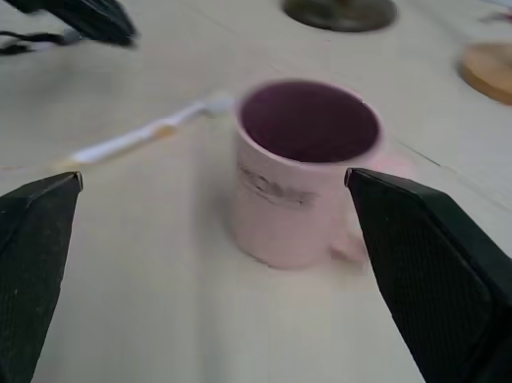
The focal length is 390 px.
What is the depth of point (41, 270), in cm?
7.6
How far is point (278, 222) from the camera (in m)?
0.214
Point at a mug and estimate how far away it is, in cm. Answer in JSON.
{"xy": [296, 174], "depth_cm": 18.4}
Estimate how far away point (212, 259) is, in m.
0.252
